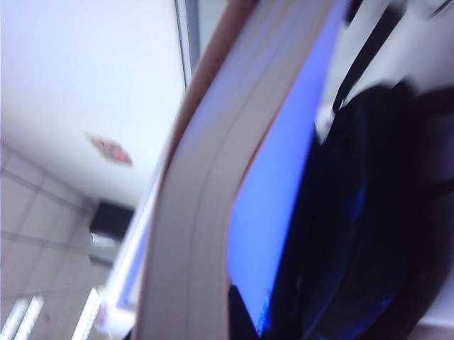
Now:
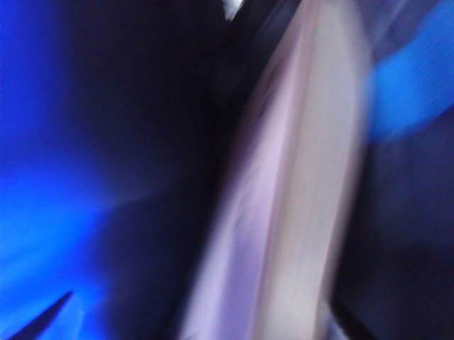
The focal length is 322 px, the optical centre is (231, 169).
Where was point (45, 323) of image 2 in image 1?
on the gripper
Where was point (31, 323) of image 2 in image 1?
on the gripper
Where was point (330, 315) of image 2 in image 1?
on the gripper
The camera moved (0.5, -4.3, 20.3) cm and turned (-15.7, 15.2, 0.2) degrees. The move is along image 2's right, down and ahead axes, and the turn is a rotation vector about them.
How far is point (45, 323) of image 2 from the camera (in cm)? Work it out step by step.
Match in image 1: it moves with the camera, so can't triangulate
Depth by eye ≈ 7.8 cm
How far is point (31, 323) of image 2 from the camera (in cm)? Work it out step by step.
Match in image 1: it moves with the camera, so can't triangulate
Depth by eye ≈ 7.8 cm
